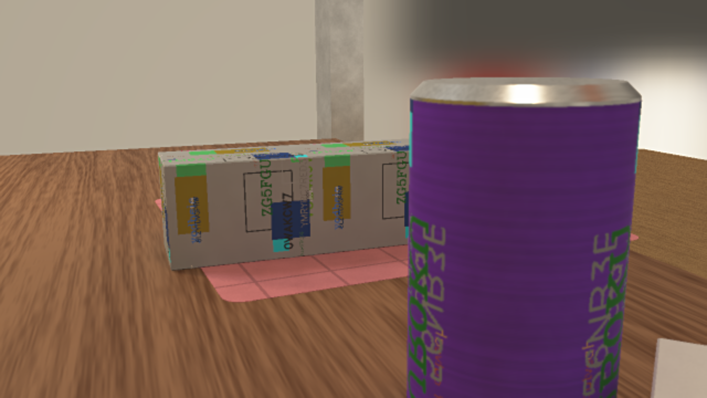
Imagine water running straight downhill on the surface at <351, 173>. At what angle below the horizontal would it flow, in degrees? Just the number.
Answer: 90
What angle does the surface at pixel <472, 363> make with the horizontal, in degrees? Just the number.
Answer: 90
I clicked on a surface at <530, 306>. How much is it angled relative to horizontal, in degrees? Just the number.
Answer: 90
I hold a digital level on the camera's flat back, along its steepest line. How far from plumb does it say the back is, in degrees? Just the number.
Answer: 12
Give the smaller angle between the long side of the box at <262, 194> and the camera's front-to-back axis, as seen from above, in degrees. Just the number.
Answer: 71
